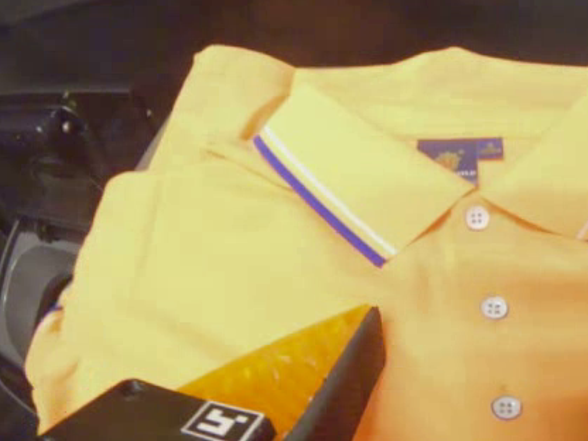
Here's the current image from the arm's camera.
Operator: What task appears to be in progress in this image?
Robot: A gripper appears to be handling or folding a garment.
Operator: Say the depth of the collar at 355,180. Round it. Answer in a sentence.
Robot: It's 17 cm away.
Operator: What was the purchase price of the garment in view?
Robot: The photo cannot show this.
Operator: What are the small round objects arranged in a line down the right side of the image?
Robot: White buttons
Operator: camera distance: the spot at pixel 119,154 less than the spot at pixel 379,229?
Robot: nope
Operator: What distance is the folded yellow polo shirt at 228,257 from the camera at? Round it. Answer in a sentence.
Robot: The folded yellow polo shirt at 228,257 sits about 17 cm away.
